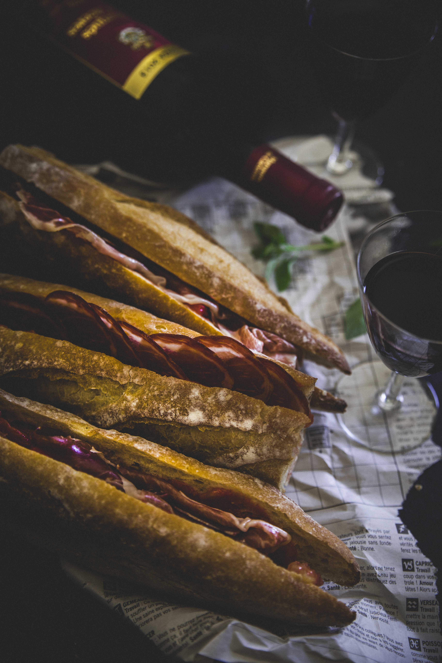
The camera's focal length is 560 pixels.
With the gripper opened to 3 cm, will the glass base at pixel (378, 421) fit between the fingers?
Answer: No.
I'm about to grab the basil sprig at pixel (283, 252). How wide is it, in cm? No need to be exact.
Answer: 4
Estimate the physical length of the red foil bottle capsule at pixel (290, 187) from the picture. (Unit: cm) No need to be exact.
Answer: 6
Please identify which of the glass stem at pixel (341, 149) and the red foil bottle capsule at pixel (290, 187) is nearest the camera.
Answer: red foil bottle capsule
what is distance of the glass base at pixel (378, 421) to the camera
(Unit: cm) No need to be exact.
Answer: 34
Quick check: width of the red foil bottle capsule at pixel (290, 187), in cm? No need to be exact.
Answer: 3
Report the depth value at the basil sprig at pixel (283, 252). (Unit: cm) No need to be exact.
Answer: 39
